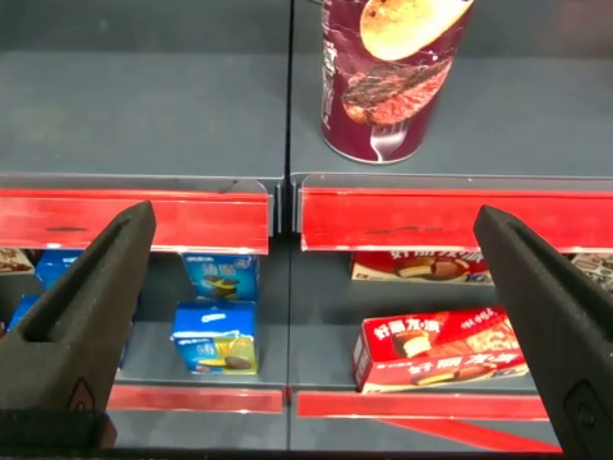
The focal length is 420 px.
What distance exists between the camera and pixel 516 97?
284mm

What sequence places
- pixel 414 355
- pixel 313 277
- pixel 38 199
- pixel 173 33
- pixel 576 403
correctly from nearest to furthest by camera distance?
1. pixel 576 403
2. pixel 38 199
3. pixel 173 33
4. pixel 414 355
5. pixel 313 277

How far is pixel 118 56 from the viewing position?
311 mm

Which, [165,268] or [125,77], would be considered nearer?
[125,77]

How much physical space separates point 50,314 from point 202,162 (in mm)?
179

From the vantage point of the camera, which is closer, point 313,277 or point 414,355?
point 414,355

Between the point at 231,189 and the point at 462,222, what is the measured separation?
135 mm

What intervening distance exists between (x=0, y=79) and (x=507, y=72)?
36.8cm

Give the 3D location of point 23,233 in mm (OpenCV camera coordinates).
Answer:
(-171, 2, 243)

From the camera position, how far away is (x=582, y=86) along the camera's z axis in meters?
0.29

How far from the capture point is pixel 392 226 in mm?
243

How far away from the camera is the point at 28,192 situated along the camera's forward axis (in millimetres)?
236

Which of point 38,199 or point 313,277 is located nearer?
point 38,199

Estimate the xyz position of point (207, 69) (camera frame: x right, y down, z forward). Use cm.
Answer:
(-7.3, -11.8, 30.2)

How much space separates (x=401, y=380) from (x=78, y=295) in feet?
1.53

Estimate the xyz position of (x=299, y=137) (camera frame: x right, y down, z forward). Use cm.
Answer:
(-0.5, -5.7, 25.8)

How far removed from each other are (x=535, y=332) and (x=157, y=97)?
26.8 centimetres

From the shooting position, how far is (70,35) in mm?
330

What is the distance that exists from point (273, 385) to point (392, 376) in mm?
143

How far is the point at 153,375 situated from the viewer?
1.647ft

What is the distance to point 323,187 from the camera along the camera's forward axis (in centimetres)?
24.0

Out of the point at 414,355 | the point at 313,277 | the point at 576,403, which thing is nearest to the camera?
the point at 576,403

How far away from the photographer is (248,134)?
0.26 metres
